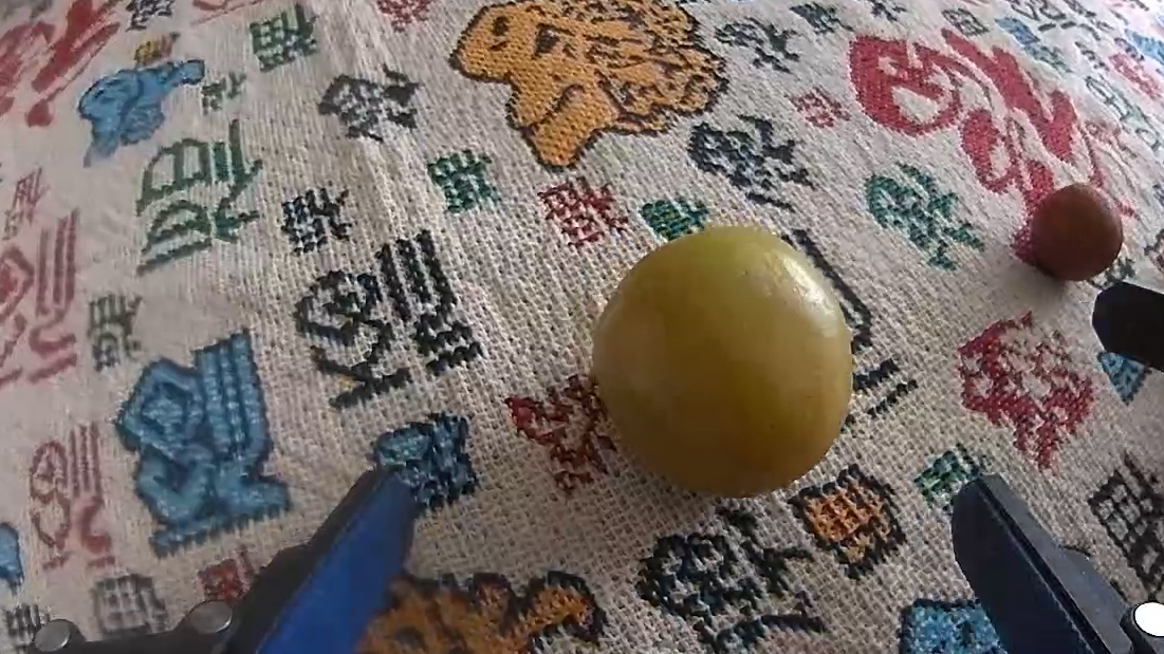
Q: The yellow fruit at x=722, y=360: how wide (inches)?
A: 1.9 in.
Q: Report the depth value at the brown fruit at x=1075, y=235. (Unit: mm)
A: 177 mm.
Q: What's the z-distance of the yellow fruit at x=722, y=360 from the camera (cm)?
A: 10.9 cm.
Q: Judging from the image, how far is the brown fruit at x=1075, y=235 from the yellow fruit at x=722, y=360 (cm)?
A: 13.9 cm.
